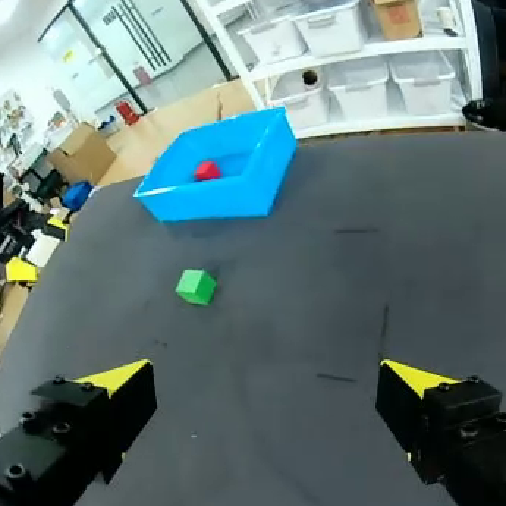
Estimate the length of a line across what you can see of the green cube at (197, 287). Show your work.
Physical span ≈ 4.7 cm
Edge pixels: (177, 280), (215, 293)
Span in pixels = √((215 - 177)² + (293 - 280)²) = 40 px
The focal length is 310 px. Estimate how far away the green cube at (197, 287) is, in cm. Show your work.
Depth = focal length · physical span / span in pixels = 310 · 4.7 / 40 = 36.4 cm
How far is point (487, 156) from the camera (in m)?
0.311
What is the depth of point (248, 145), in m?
0.507
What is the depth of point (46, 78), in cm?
315.2
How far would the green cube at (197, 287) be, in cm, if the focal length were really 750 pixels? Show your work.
Depth = focal length · physical span / span in pixels = 750 · 4.7 / 40 = 88.1 cm
